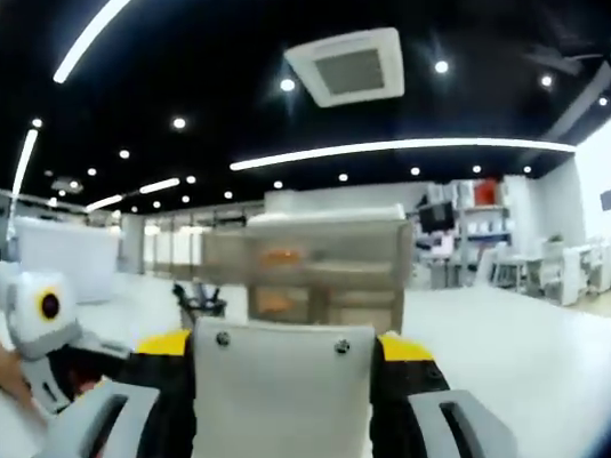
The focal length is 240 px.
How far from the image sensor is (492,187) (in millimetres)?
4120

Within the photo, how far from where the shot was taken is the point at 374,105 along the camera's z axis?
2.71 m

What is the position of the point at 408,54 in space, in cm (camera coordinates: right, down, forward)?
(107.1, -173.2, 179.7)

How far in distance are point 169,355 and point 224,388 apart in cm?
3.4

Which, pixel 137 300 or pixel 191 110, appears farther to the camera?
pixel 191 110

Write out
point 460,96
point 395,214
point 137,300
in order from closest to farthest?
point 395,214 < point 137,300 < point 460,96

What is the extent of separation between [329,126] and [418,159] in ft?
7.22

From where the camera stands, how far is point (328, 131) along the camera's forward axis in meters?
3.33

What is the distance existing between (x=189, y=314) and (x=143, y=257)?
6011mm

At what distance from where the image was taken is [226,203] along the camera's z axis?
5.85 m

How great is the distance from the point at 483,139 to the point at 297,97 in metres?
3.05

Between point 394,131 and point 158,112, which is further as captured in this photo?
point 394,131

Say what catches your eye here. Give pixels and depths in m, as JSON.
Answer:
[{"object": "white panel", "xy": [281, 399], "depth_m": 0.090}]

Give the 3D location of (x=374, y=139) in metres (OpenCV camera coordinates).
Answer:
(1.107, -1.406, 3.566)

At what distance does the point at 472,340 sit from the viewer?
0.34m

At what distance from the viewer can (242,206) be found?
5789 millimetres

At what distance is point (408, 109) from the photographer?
273.6 centimetres

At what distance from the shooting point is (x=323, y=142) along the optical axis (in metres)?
3.62
